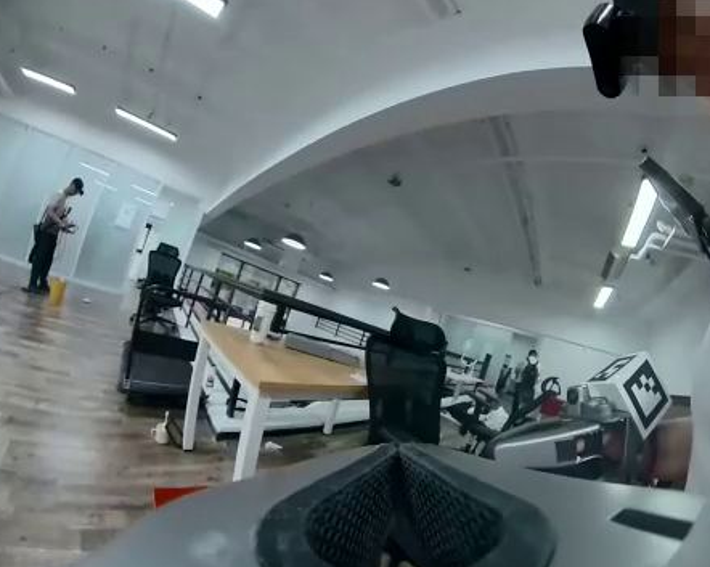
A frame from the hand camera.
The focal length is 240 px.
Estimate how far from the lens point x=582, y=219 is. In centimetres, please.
255.3 cm

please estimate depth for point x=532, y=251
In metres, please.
3.796 m

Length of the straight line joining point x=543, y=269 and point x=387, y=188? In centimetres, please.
352.0 cm

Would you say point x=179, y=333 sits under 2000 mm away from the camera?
nope

